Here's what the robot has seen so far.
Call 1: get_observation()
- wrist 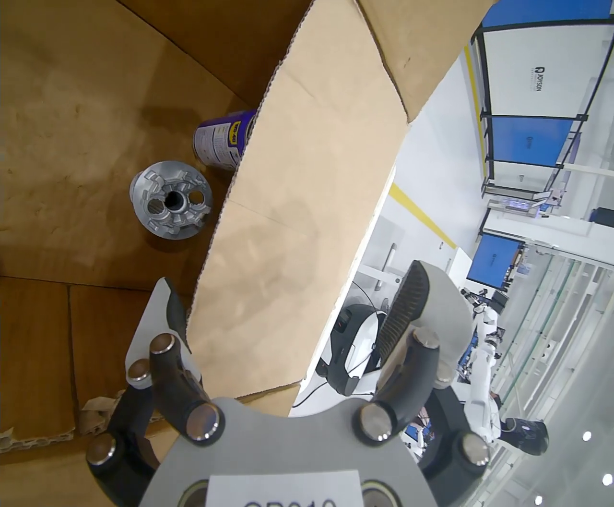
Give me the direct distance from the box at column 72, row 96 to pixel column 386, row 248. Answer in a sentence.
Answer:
In the real scene, the box at column 72, row 96 and pixel column 386, row 248 are separated by 202.6 cm, point to point.
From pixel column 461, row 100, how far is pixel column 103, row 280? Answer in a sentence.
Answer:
The real-world distance between pixel column 461, row 100 and pixel column 103, row 280 is approximately 314.1 cm.
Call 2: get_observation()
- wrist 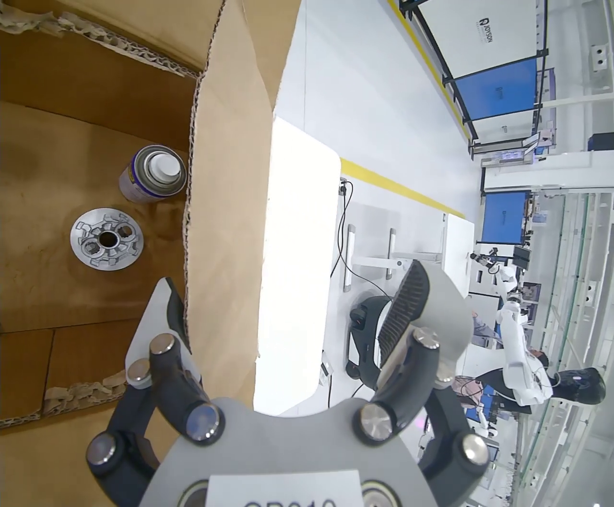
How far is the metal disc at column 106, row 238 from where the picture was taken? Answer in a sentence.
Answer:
From the lens, the metal disc at column 106, row 238 is about 25.2 cm away.
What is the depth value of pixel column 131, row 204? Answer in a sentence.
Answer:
Pixel column 131, row 204 has a depth from the camera of 28.0 cm.
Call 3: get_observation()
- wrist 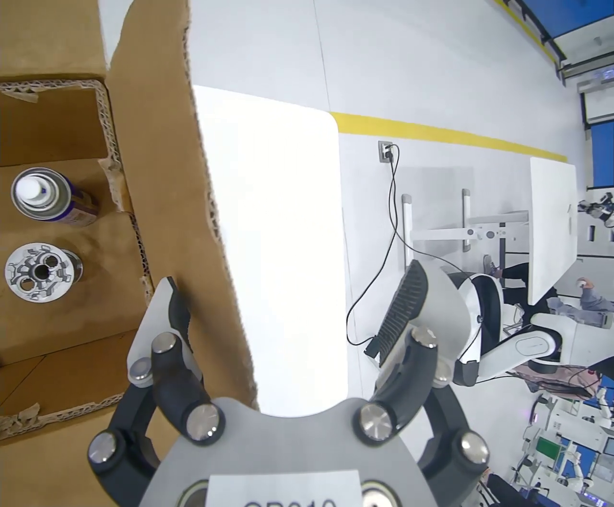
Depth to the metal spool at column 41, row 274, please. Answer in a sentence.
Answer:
The distance between the lens and the metal spool at column 41, row 274 is 24.8 cm.
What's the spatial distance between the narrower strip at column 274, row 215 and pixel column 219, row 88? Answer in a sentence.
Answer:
Measured point to point, the narrower strip at column 274, row 215 and pixel column 219, row 88 are 80.7 cm apart.
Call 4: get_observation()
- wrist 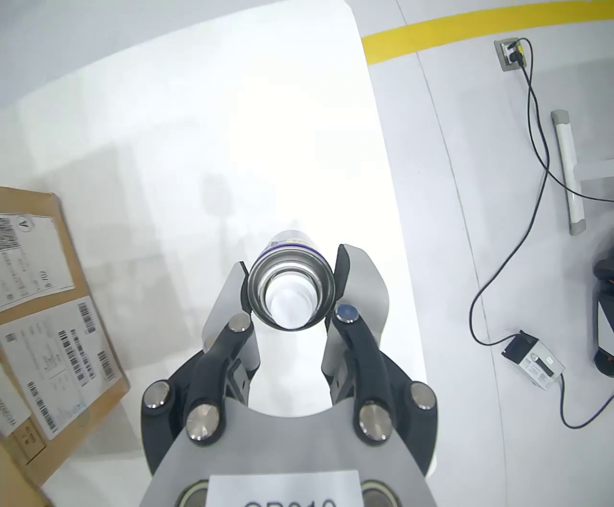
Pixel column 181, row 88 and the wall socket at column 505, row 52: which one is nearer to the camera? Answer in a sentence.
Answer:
Of pixel column 181, row 88 and the wall socket at column 505, row 52, the one in front from the camera's view is pixel column 181, row 88.
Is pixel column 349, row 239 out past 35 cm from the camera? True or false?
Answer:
false
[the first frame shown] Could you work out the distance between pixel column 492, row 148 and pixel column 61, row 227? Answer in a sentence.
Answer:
A straight line from pixel column 492, row 148 to pixel column 61, row 227 would be 485.6 cm long.
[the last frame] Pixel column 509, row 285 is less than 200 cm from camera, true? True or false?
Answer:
true
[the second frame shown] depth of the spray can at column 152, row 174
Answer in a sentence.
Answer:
The camera is separated from the spray can at column 152, row 174 by 22.8 cm.
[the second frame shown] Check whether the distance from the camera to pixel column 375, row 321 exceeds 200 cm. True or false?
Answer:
false
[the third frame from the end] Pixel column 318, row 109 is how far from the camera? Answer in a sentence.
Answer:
The distance between the lens and pixel column 318, row 109 is 131.6 cm.
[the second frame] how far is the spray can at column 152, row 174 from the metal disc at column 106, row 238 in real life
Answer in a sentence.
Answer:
The metal disc at column 106, row 238 and the spray can at column 152, row 174 are 9.2 cm apart.
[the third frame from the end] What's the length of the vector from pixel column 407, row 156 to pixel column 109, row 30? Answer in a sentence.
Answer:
Taking depth into account, pixel column 407, row 156 and pixel column 109, row 30 are 252.7 cm apart.
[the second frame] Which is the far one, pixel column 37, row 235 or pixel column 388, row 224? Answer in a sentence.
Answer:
Ranking pixel column 37, row 235 and pixel column 388, row 224 by depth, the farther comes out as pixel column 388, row 224.
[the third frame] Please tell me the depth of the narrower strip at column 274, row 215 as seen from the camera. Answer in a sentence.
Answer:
From where the picture was taken, the narrower strip at column 274, row 215 is about 39.5 cm away.
